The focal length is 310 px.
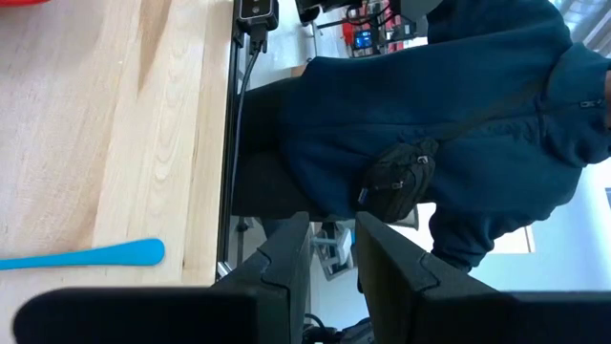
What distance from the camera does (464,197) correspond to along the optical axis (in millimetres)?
421

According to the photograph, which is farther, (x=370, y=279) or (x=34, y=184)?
(x=34, y=184)

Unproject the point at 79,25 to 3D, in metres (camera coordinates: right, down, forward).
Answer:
(-0.151, -0.099, 0.203)

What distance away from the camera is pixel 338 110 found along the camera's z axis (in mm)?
448

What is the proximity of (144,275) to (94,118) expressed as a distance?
0.398 feet

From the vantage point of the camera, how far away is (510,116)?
0.393m

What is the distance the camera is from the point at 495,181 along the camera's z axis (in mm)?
402

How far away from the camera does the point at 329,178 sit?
46.1 centimetres

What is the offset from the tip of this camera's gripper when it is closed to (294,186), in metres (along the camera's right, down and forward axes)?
(-0.030, -0.001, 0.373)

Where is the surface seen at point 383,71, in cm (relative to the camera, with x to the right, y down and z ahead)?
(10.6, -14.4, 43.0)

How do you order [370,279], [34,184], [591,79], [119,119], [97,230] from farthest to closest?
[591,79] → [119,119] → [97,230] → [34,184] → [370,279]

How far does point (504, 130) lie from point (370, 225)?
0.389m

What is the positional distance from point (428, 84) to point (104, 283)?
0.405 meters

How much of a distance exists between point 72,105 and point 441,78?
0.392m

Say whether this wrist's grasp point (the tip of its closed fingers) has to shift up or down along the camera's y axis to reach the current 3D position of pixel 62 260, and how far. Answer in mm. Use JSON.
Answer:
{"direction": "down", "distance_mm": 31}

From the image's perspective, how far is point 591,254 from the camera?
2.617 m

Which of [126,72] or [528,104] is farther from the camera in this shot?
[528,104]

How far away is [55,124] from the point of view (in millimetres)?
183

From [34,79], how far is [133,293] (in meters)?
0.206

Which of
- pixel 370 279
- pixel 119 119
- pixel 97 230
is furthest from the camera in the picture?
pixel 119 119

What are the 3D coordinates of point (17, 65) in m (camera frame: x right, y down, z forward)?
(-0.158, -0.060, 0.167)

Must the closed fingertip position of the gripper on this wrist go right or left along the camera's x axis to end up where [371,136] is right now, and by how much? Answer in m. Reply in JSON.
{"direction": "right", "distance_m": 0.079}

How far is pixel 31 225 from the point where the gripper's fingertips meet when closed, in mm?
171

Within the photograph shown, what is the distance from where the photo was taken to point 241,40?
0.419 metres

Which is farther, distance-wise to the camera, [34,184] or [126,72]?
[126,72]

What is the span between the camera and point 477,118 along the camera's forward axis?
1.314 ft

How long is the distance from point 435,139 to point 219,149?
280mm
